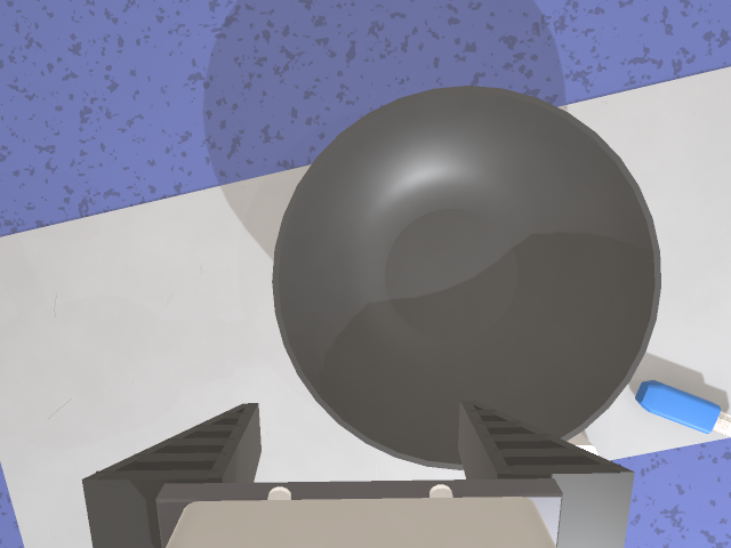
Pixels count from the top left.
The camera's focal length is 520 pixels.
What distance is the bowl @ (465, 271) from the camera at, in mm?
Approx. 301 millimetres.

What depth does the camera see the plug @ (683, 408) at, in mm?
Approx. 293 millimetres.

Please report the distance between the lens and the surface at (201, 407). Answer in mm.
Approx. 319 millimetres.

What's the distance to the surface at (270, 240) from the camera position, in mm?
Approx. 308 millimetres.

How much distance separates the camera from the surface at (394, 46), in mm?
Approx. 297 millimetres.

